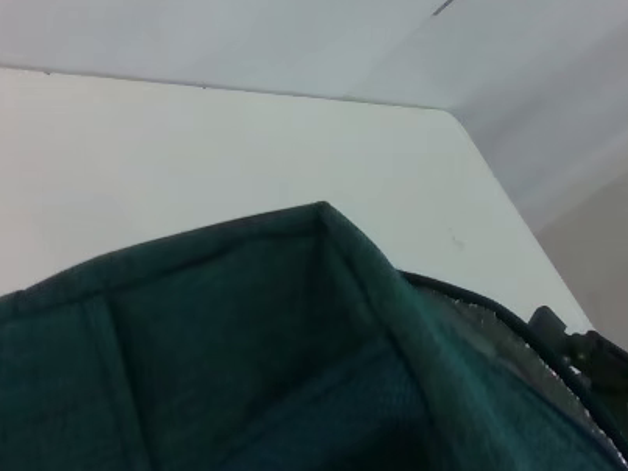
### Figure out whether the spot at pixel x=128, y=201 or the spot at pixel x=563, y=265 is nearer the camera.
spot at pixel x=128, y=201

### Figure out whether the spot at pixel x=237, y=41 or the spot at pixel x=7, y=286 is nearer the camera.
spot at pixel x=7, y=286

### Figure out whether the spot at pixel x=429, y=49 or the spot at pixel x=158, y=145 is nearer the camera.
spot at pixel x=158, y=145

### How far into the scene is the spot at pixel x=36, y=147, counting from the camera (inches)? Leave out the unit.
19.7

### Distance, the spot at pixel x=36, y=147 to the spot at pixel x=237, y=41 (inches)? Leave out the unit.
6.5

### Report the point-to-point distance between the spot at pixel x=128, y=201 and the spot at pixel x=7, y=286. (Unit: inches) Leave out the unit.
4.2

